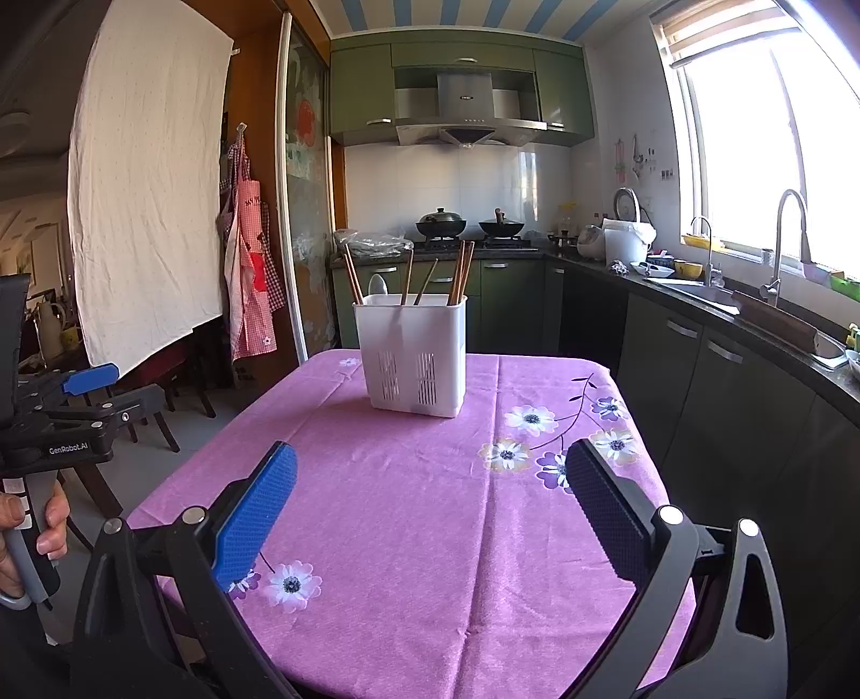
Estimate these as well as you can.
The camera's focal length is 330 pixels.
range to the white utensil holder at <413, 348> = 42.3 centimeters.
range to the chopstick at <404, 299> = 41.5 centimeters.
the white utensil holder at <413, 348> width, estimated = 14.1 centimeters.
